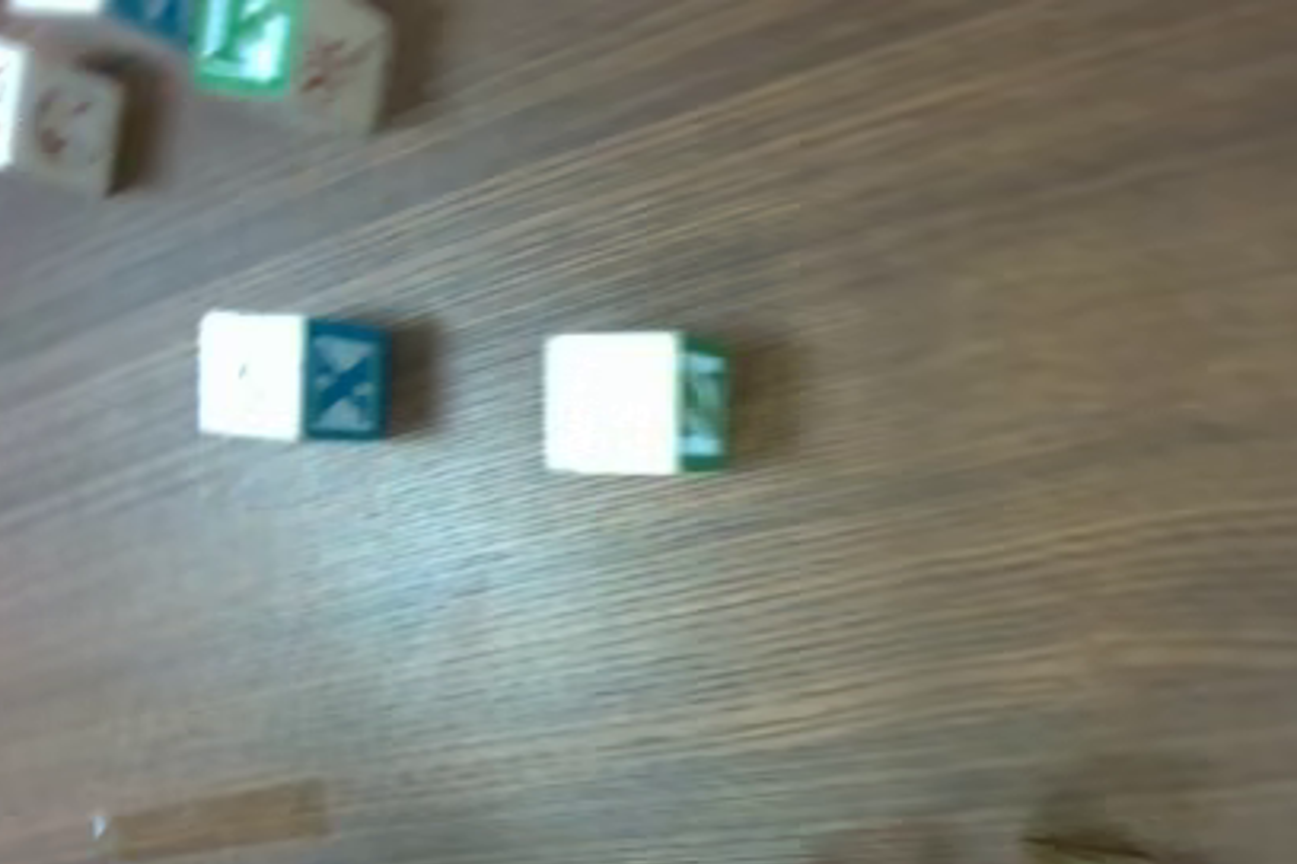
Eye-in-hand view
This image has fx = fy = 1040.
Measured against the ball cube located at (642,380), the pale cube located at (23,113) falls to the left in the image.
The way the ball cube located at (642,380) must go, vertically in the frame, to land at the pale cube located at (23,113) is up.
